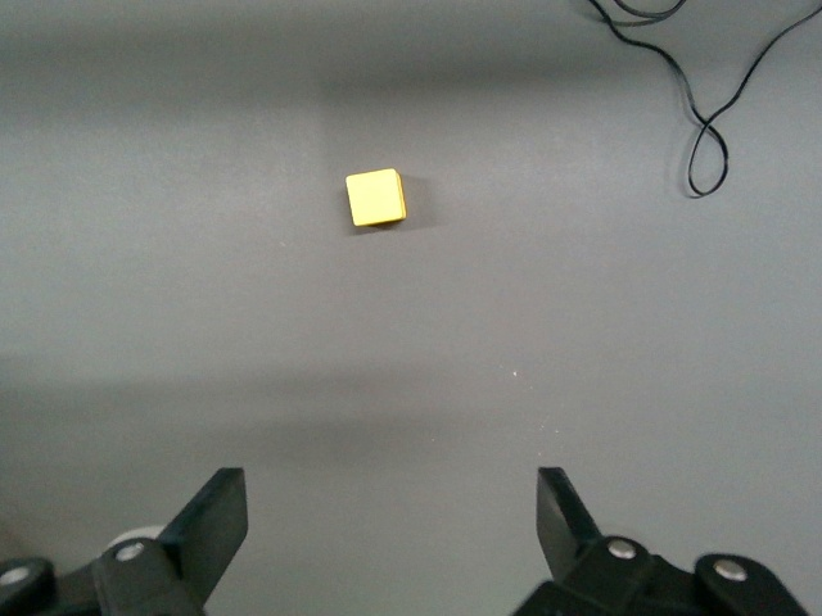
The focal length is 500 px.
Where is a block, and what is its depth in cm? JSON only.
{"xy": [375, 191], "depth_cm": 49.5}
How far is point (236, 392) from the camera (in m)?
0.593
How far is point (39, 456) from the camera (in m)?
0.626
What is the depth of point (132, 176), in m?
0.559
